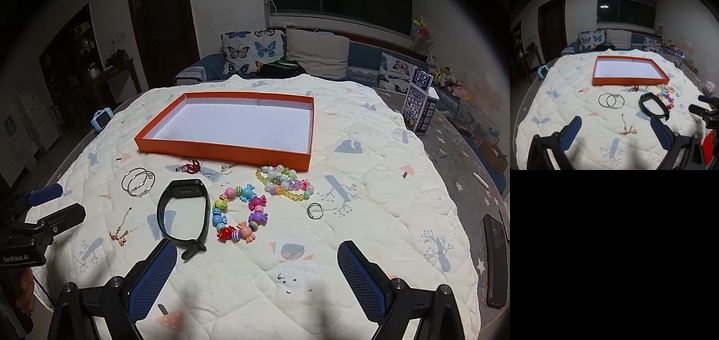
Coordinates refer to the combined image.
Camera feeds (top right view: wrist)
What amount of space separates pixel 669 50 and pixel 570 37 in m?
2.57

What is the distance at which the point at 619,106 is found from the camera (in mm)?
215

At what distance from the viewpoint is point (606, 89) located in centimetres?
26.3

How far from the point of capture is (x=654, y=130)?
0.09 metres

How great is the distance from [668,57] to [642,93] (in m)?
0.63

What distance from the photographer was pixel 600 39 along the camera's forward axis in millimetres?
1640

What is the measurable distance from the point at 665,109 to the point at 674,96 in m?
0.09

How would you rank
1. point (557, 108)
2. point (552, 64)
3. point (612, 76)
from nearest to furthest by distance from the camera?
1. point (557, 108)
2. point (612, 76)
3. point (552, 64)

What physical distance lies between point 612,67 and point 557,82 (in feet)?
0.82

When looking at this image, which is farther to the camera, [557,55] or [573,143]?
[557,55]

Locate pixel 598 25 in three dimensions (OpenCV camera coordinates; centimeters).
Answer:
(-47.8, -175.1, 194.4)

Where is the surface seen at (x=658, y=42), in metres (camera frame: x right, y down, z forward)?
(1.250, -1.233, 1.908)

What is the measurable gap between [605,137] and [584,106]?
9.9cm

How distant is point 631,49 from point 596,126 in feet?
6.29

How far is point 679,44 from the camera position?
1.51 metres

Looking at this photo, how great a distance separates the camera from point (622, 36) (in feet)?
5.56

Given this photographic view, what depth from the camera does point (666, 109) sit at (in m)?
0.19

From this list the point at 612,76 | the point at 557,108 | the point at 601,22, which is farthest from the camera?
the point at 601,22

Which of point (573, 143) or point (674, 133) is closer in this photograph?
point (674, 133)

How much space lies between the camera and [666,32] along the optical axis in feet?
5.99

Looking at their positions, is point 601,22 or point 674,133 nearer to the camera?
point 674,133

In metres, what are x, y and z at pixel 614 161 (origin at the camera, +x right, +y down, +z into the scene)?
(-0.001, 0.146, 0.108)

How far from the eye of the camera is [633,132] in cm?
15.9
